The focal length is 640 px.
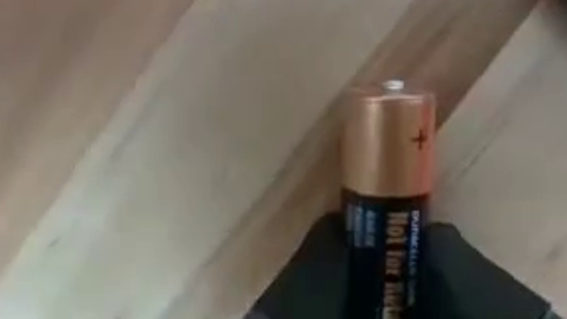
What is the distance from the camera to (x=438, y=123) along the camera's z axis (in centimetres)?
8.5

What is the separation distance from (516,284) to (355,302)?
0.022 m

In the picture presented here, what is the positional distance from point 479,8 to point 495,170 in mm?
22

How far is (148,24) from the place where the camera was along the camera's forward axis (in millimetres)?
83

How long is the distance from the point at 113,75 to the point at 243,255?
30 mm

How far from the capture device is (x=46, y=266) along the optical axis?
94 millimetres

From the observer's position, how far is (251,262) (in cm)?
9.2

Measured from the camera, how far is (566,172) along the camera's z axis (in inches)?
3.38

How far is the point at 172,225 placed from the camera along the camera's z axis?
91 millimetres

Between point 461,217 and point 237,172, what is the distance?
32 mm

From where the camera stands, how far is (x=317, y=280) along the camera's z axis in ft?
0.268

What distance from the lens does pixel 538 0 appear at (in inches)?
3.12

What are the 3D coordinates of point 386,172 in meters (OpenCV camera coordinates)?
(0.014, 0.002, 0.083)

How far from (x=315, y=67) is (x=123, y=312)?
0.046 meters

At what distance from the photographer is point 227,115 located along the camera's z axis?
8.6 centimetres

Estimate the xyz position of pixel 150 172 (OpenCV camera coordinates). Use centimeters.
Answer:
(-1.8, 0.2, 8.9)

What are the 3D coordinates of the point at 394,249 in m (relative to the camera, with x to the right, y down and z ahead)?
(0.015, 0.012, 0.086)
